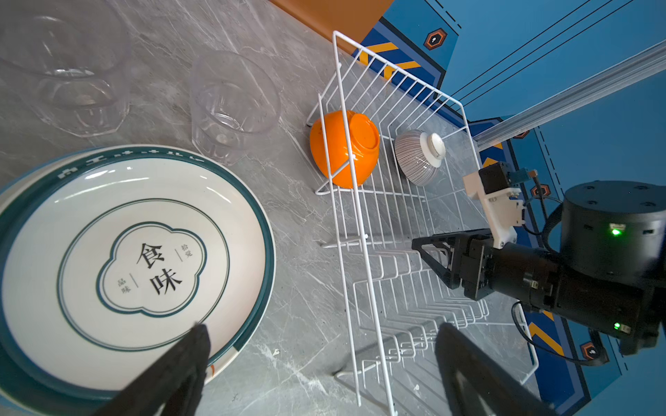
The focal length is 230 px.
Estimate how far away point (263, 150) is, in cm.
32.5
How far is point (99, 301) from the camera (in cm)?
17.7
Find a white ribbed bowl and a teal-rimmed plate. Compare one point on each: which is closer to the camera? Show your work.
White ribbed bowl: pixel (420, 156), depth ≈ 44.2 cm
Teal-rimmed plate: pixel (126, 259), depth ≈ 19.2 cm
Comparison: 19.2 < 44.2
Closer to the camera: teal-rimmed plate
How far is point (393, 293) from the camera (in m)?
0.39
